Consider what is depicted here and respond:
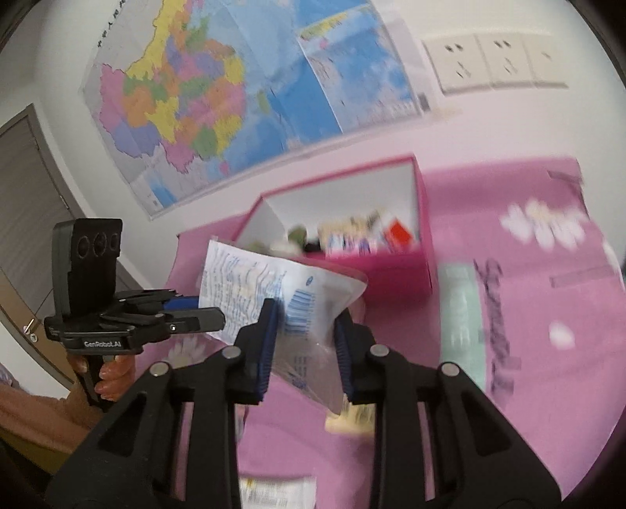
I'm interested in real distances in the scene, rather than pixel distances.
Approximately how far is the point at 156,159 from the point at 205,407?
2.315 ft

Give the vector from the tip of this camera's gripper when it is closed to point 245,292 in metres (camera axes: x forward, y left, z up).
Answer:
(0.017, 0.038, 0.007)

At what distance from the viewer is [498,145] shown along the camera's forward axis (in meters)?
0.262

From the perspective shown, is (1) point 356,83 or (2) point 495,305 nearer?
(2) point 495,305

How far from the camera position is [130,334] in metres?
0.120

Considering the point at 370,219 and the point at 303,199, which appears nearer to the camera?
the point at 370,219

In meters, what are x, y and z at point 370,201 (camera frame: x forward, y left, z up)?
(0.378, -0.108, 0.071)

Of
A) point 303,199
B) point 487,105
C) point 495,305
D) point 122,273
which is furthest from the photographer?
point 122,273

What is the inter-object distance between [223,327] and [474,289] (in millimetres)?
255

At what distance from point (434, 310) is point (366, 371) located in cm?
20.3

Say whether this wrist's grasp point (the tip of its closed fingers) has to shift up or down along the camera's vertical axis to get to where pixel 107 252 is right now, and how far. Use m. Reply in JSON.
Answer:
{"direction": "up", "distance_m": 0.030}

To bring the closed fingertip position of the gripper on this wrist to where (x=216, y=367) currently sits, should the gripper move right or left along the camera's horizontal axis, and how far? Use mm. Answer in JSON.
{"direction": "left", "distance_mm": 30}

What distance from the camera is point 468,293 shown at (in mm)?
217

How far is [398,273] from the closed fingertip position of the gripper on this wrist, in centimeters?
13.2

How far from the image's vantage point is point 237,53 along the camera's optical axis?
0.309 metres

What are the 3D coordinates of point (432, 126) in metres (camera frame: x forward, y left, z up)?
(0.298, -0.197, 0.183)

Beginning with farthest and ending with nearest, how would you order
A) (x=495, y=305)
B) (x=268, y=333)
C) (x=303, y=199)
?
1. (x=303, y=199)
2. (x=495, y=305)
3. (x=268, y=333)

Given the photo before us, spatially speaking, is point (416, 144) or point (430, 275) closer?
point (430, 275)

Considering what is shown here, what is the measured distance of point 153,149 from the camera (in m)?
0.538

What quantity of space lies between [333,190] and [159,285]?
138.7 cm

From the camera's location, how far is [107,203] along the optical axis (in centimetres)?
90.0

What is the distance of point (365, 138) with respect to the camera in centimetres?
35.7

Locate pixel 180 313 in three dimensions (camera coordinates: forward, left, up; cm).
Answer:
(15.8, 9.2, -5.0)

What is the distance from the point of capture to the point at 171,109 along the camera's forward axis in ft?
1.415

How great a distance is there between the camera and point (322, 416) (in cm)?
19.5

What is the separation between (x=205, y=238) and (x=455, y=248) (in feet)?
1.954

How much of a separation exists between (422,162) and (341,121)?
0.149 metres
